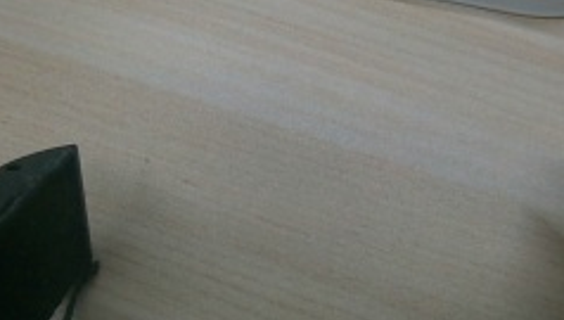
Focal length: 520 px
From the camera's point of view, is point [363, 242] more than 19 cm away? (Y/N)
N.
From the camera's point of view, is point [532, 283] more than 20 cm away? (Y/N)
N.
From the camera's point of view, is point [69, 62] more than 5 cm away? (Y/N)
Y.
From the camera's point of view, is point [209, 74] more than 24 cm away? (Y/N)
N.
